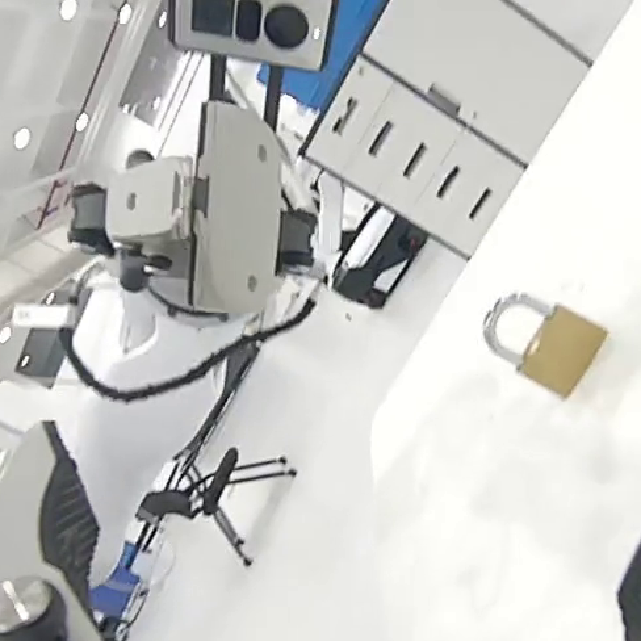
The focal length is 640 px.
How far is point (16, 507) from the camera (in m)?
0.10
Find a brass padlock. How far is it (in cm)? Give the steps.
Position in the image: (566, 343)
Edges: (520, 373), (558, 306)
Apparent span = sqrt((558 - 520)^2 + (373 - 306)^2) = 77 px
True span ≈ 4.1 cm
Distance from the camera = focal length * true span / apparent span = 640 * 4.1 / 77 = 34.1 cm
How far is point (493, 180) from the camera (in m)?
1.85
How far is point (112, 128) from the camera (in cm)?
558.9
